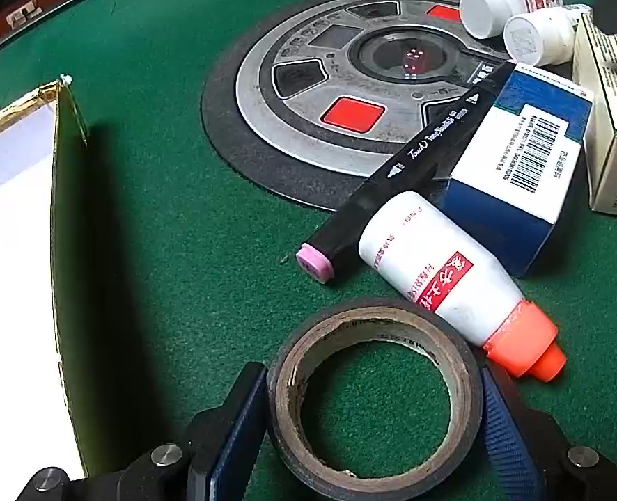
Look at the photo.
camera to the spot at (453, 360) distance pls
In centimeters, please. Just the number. 10.6
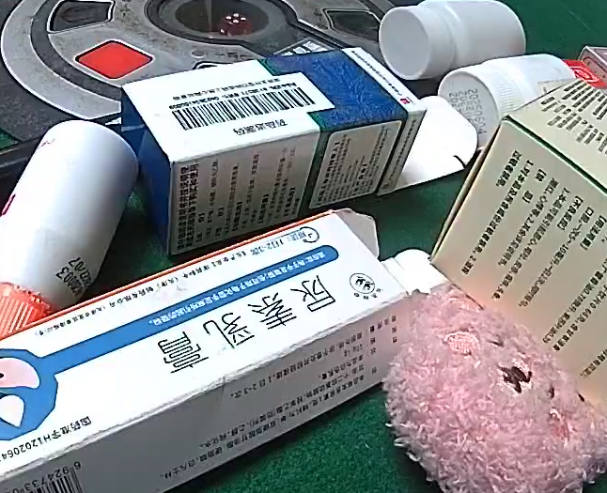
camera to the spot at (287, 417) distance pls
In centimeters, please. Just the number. 12.0
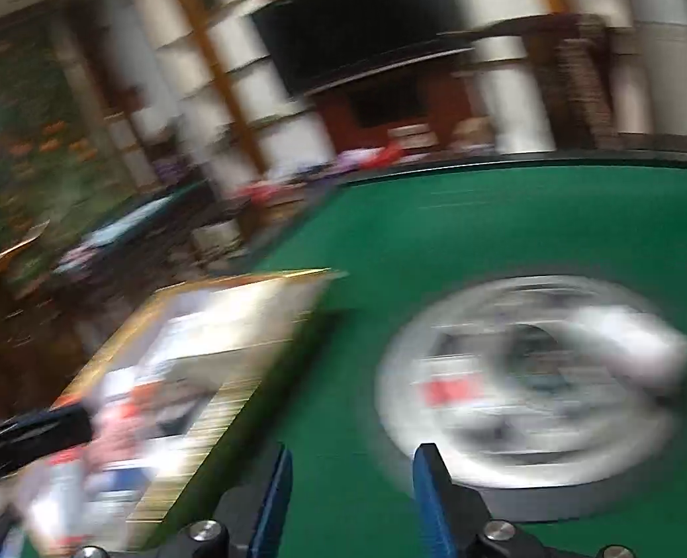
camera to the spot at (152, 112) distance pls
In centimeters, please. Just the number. 301.9
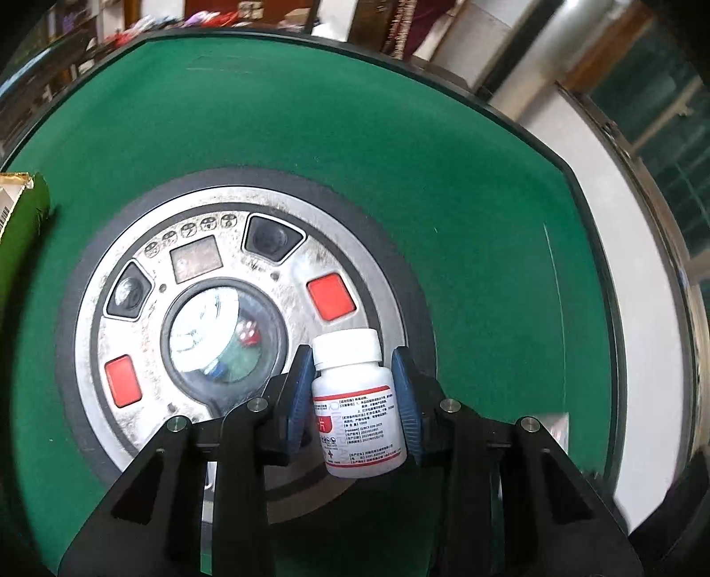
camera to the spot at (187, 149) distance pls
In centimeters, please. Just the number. 15.7
